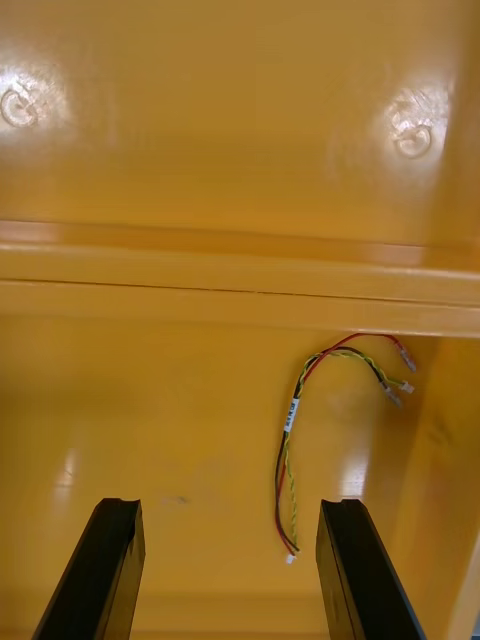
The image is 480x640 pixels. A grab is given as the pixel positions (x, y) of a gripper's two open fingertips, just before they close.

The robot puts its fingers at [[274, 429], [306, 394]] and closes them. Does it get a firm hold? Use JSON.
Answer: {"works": false, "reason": "slips"}

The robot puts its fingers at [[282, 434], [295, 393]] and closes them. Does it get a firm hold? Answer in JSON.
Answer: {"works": false, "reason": "slips"}

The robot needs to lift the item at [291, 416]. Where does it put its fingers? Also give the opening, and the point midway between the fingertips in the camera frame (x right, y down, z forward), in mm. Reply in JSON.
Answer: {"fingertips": [[271, 403], [311, 411]], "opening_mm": 27, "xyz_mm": [38, 56, 250]}

